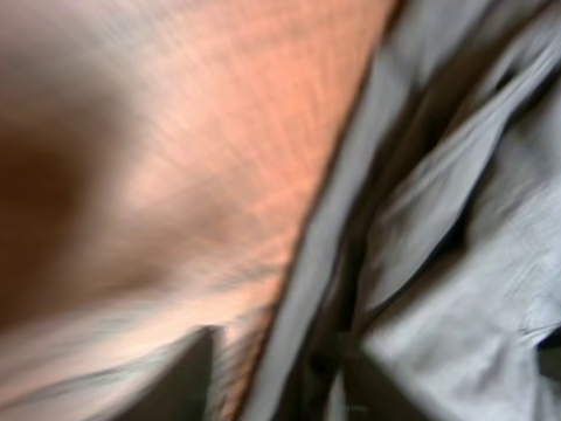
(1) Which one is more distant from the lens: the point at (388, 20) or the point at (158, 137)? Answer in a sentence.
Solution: The farther one is the point at (388, 20).
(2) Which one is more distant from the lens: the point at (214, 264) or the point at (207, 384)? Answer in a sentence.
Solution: The farther one is the point at (214, 264).
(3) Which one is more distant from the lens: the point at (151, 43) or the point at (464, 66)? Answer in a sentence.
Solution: The farther one is the point at (464, 66).
